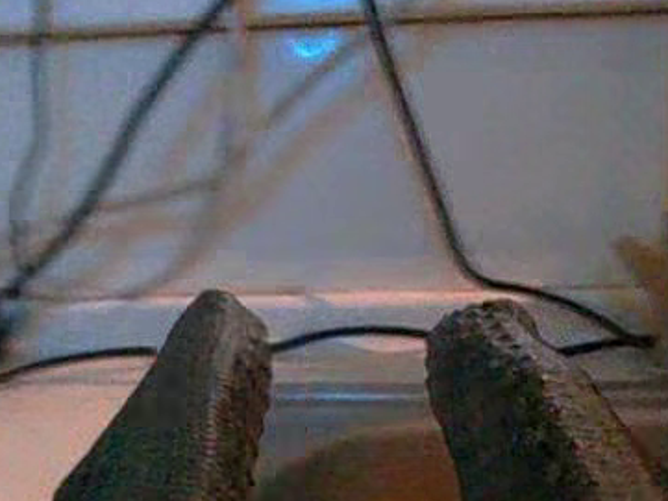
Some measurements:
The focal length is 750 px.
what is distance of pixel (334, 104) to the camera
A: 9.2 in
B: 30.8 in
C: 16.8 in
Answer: C
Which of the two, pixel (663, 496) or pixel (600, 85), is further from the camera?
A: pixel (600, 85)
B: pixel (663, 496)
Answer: A
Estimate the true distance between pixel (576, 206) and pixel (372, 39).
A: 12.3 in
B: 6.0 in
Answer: B
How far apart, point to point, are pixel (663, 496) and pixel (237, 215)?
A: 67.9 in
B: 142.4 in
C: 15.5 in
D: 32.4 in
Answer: C
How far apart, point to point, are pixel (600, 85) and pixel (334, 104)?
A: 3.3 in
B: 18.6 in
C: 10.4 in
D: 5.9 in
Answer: D
